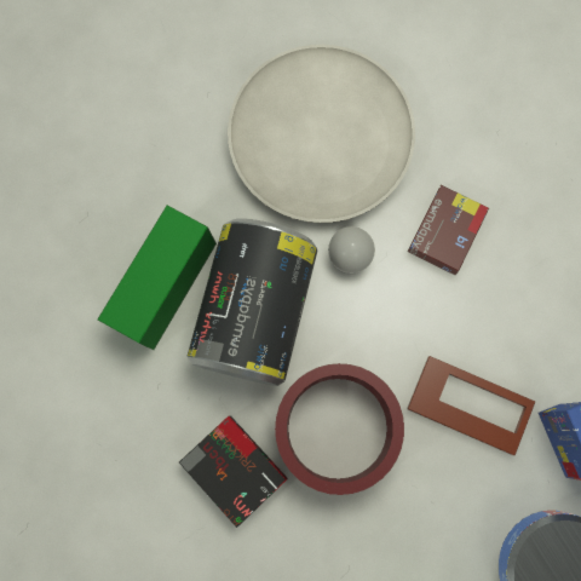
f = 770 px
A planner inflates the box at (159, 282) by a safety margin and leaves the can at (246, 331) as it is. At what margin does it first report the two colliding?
approx. 0.8cm
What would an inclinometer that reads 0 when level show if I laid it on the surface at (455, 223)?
approx. 0°
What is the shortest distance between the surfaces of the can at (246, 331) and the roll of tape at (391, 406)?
approx. 0.6cm
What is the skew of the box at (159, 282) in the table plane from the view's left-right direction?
approx. 61°
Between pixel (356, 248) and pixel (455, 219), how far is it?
approx. 8.7cm
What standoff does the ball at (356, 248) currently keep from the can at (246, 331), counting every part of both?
approx. 1.1cm
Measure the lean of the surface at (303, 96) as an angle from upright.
approx. 90°
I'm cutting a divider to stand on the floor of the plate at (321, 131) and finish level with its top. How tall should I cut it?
approx. 1.5cm
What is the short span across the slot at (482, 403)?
approx. 2.2cm
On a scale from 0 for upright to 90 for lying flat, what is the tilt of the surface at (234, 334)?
approx. 85°
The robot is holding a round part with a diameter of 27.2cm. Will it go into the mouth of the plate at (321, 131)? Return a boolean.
false
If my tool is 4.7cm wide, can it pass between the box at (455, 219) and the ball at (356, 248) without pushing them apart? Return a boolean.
false
